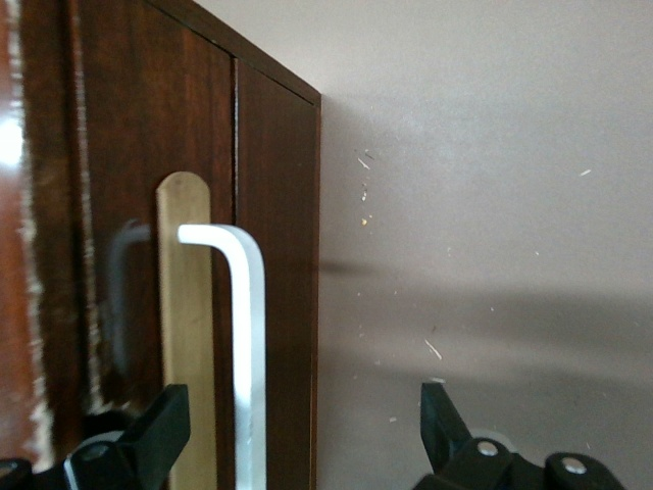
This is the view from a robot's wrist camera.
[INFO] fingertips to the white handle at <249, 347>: 36 millimeters
